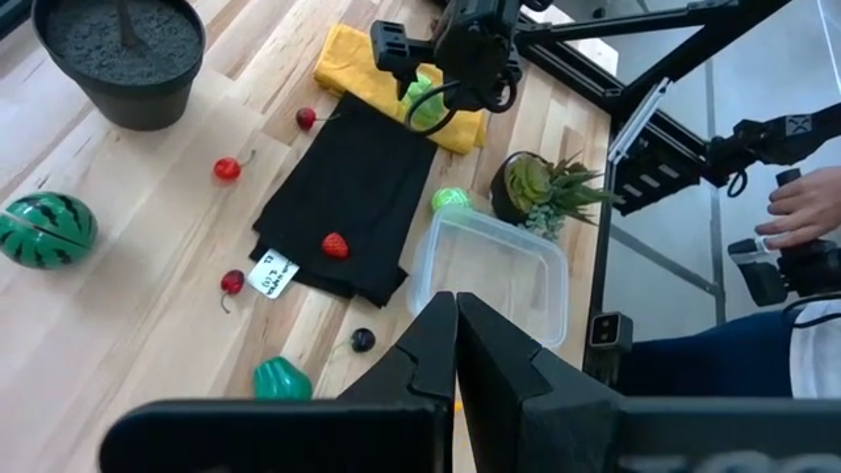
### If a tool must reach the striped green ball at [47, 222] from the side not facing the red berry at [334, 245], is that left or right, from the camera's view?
left

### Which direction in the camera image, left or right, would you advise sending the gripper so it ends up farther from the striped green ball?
right

